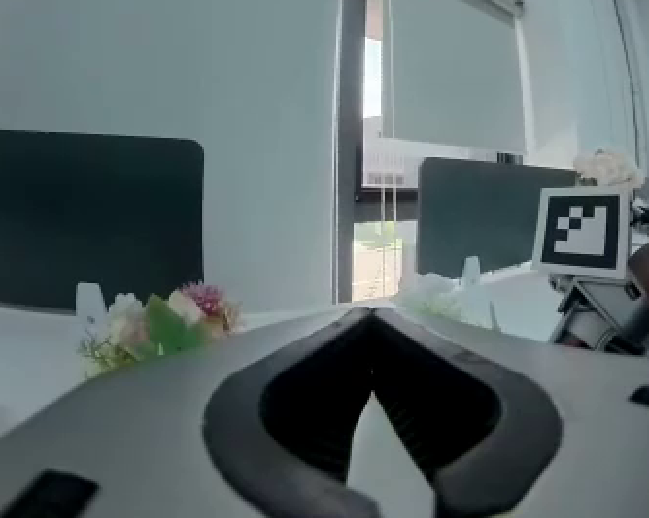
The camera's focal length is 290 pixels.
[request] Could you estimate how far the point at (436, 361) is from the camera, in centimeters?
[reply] I'd say 8.1 centimeters.
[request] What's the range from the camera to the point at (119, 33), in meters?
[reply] Estimated at 0.401 meters.
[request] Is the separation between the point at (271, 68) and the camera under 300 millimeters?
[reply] no
